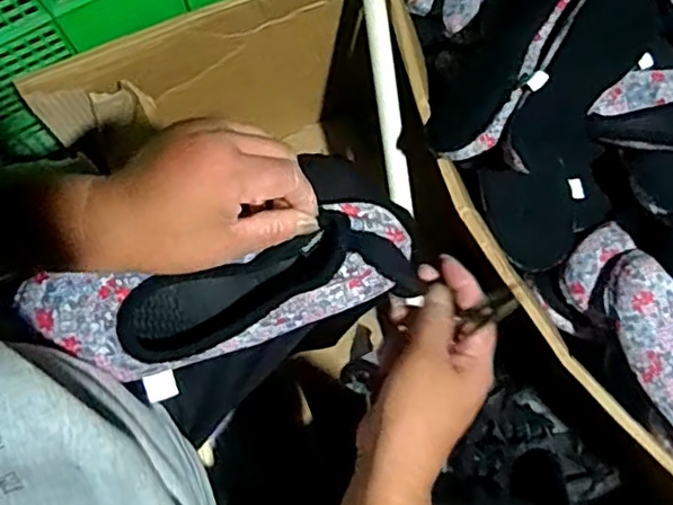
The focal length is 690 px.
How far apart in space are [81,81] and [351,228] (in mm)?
456

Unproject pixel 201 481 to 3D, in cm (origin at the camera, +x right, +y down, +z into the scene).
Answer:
(-9.7, 16.4, 50.5)

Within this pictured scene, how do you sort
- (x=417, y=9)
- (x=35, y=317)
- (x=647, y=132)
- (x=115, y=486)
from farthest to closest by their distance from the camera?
1. (x=417, y=9)
2. (x=647, y=132)
3. (x=35, y=317)
4. (x=115, y=486)

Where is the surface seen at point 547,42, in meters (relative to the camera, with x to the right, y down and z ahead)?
(0.211, -0.210, 0.676)

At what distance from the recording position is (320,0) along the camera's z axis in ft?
2.580

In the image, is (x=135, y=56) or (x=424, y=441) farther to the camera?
(x=135, y=56)

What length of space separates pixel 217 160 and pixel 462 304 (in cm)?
19.0

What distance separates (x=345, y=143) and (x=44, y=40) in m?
0.440

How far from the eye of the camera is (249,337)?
452 mm

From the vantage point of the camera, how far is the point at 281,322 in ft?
1.480

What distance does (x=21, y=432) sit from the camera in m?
0.313

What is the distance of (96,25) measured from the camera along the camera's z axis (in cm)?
77.6

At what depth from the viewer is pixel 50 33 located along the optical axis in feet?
2.478

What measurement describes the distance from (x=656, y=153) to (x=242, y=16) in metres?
0.469

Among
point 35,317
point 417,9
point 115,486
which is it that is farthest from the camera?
point 417,9

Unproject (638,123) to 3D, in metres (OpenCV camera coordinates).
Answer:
(0.319, -0.136, 0.714)

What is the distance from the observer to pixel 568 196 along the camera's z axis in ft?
2.379

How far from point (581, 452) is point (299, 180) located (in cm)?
61.1

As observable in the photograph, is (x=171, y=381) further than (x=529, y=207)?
No

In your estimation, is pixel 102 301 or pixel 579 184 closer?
pixel 102 301

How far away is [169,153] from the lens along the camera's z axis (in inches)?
14.43

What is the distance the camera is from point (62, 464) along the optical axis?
0.328 meters

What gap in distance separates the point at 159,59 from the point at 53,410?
51.7cm
